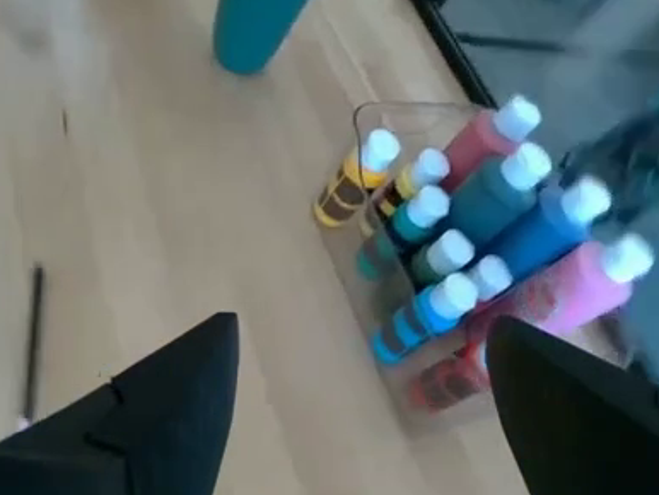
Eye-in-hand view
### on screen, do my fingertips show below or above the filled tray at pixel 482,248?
In the 2D image, the fingertips are below the filled tray at pixel 482,248.

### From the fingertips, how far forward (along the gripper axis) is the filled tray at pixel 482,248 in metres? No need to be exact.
Close to 0.31 m.

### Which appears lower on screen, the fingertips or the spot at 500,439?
In the image, the spot at 500,439 appears lower than the fingertips.

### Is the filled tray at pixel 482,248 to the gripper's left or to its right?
That's right.

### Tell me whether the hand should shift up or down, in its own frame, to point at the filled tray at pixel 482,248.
Move down.

